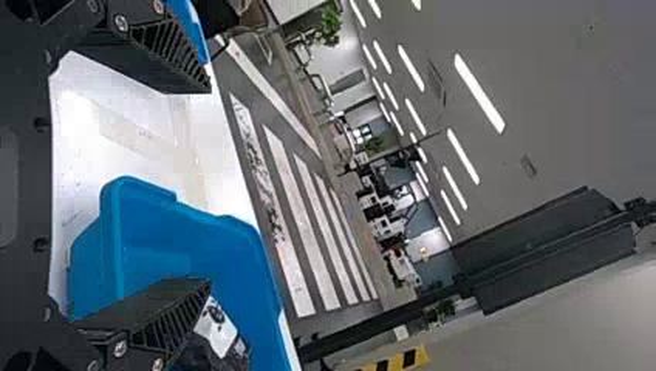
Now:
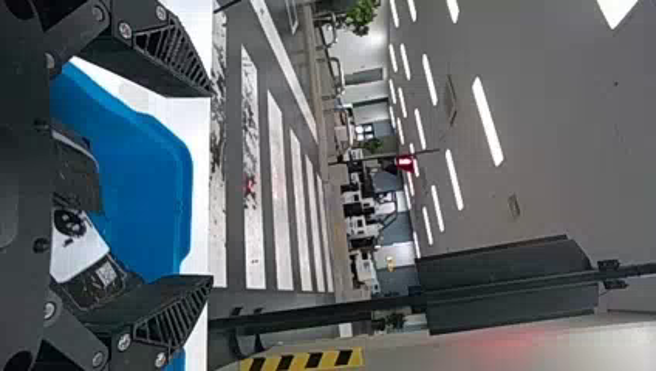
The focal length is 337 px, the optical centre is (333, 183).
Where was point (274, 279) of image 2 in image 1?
[320, 301]
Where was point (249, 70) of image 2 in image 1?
[242, 113]
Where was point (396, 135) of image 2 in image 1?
[394, 128]
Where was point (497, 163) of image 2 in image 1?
[500, 130]
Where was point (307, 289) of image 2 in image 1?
[353, 302]
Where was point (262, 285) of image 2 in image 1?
[311, 310]
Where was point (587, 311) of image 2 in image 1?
[629, 252]
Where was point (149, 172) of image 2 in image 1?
[234, 257]
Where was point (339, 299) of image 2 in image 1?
[386, 303]
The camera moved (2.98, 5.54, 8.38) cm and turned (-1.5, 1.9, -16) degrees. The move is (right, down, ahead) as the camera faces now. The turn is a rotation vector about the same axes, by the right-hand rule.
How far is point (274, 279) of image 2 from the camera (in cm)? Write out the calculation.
In image 1: (320, 301)
Lens distortion: small
With the camera's turn undone = (320, 301) rotated by (1.5, -1.9, 16) degrees = (278, 282)
Shift in x = 278 − 274 = 4 px, too small to triangulate
Estimated depth ≈ 312.7 cm
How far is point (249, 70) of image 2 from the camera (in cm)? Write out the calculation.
In image 1: (242, 113)
Lens distortion: small
With the camera's turn undone = (242, 113) rotated by (1.5, -1.9, 16) degrees = (254, 79)
Shift in y = 79 − 70 = 9 px, too small to triangulate
Estimated depth ≈ 336.2 cm
